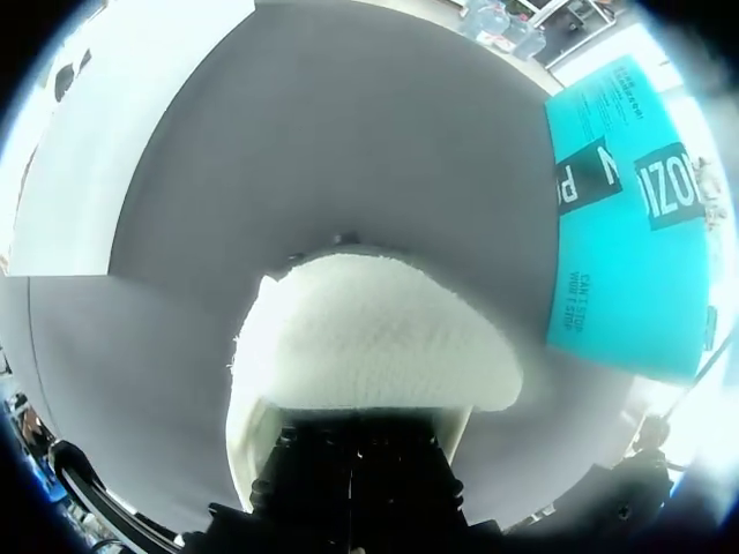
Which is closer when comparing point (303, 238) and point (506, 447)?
point (303, 238)

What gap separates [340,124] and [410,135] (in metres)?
0.047

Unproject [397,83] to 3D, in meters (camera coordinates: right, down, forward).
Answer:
(0.027, -0.147, 0.140)

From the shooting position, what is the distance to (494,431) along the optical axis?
0.163 m

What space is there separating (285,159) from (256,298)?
83mm

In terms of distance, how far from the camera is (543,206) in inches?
6.52

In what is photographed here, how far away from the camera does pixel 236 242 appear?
0.409 feet

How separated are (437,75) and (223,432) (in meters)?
0.320

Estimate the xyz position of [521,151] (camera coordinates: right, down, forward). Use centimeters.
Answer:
(14.2, -11.2, 16.1)

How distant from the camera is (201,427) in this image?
120 mm

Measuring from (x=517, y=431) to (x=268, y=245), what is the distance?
0.888ft

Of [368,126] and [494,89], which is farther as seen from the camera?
[494,89]

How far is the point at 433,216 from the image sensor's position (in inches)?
5.72

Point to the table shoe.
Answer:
(371, 341)

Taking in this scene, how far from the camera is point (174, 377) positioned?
0.117m

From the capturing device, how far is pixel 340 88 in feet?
0.434

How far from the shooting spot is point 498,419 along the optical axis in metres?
0.162
